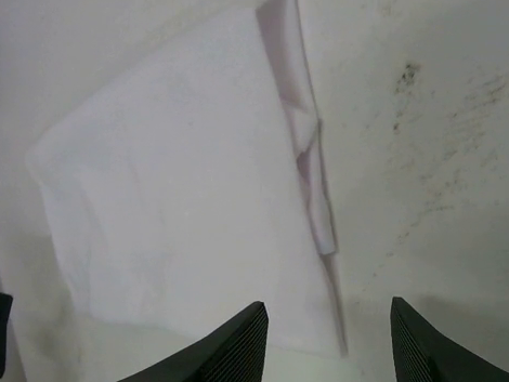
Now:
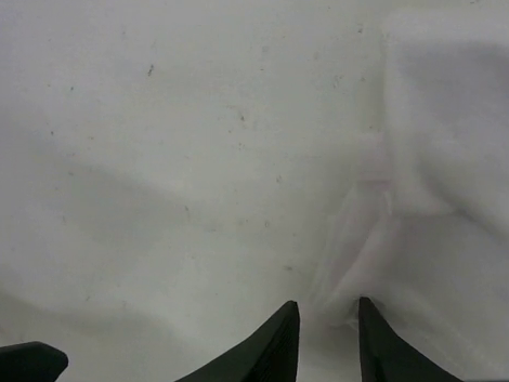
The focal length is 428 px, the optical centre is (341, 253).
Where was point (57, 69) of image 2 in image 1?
[44, 144]
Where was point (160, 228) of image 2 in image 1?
[88, 204]
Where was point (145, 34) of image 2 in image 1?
[60, 107]
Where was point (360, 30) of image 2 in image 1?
[105, 60]
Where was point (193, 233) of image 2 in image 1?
[96, 198]
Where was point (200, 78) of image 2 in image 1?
[77, 116]
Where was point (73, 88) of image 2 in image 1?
[50, 150]
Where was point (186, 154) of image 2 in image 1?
[84, 157]
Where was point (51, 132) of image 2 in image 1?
[50, 178]
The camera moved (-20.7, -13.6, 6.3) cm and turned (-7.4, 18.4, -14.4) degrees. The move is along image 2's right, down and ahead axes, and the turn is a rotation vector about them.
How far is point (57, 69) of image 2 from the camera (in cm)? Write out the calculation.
Same point in image 1: (44, 144)
Lens distortion: small
With the camera's turn undone = (44, 144) rotated by (7.4, -18.4, 14.4) degrees = (-194, -96)
Disparity in x = -194 − 57 = -251 px
Pixels from centre = -194 − 341 = -535 px
Depth = (focal length × move right − pixels from centre × move ahead) ÷ disparity = (428 × (-20.7) − (-535) × 6.3) ÷ (-251) = (-8859.6 − (-3370.5)) ÷ (-251) = -5489.1 ÷ (-251) = 21.9 cm
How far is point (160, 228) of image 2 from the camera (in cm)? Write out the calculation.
Same point in image 1: (88, 204)
Lens distortion: small
With the camera's turn undone = (88, 204) rotated by (7.4, -18.4, 14.4) degrees = (-128, 17)
Disparity in x = -128 − 160 = -288 px
Pixels from centre = -128 − 341 = -469 px
Depth = (focal length × move right − pixels from centre × move ahead) ÷ disparity = (428 × (-20.7) − (-469) × 6.3) ÷ (-288) = (-8859.6 − (-2954.7)) ÷ (-288) = -5904.9 ÷ (-288) = 20.5 cm
